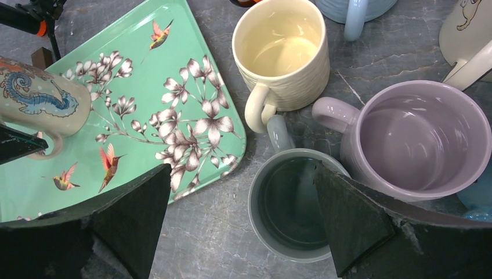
<question>The tray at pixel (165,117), the grey mug at pixel (286,219): which is nearer to the fingertips?</question>
<answer>The nearer one: the grey mug.</answer>
<question>Estimate the left/right move needed to align the gripper with the cream mug at pixel (465,35). Answer in inches. No need to be exact.</question>
<answer>Around 8 inches to the right.</answer>
<question>Give the along-axis distance from the fingertip plane to the cream mug at pixel (465,35). Answer in inches. No need to be exact.</question>
<answer>About 5 inches, forward only.</answer>
